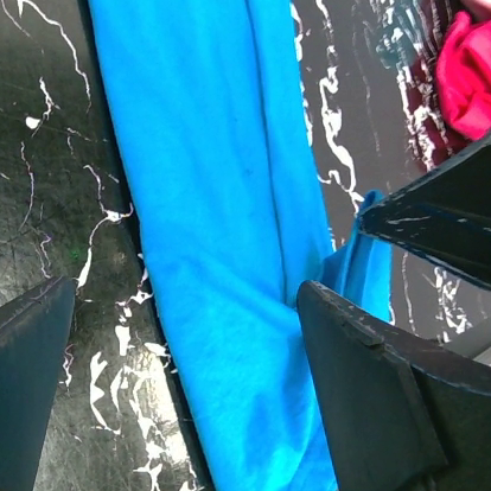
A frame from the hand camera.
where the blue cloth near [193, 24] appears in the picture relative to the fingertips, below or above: above
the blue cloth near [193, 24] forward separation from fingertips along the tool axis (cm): 18.5
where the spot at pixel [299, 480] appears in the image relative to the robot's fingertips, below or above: below
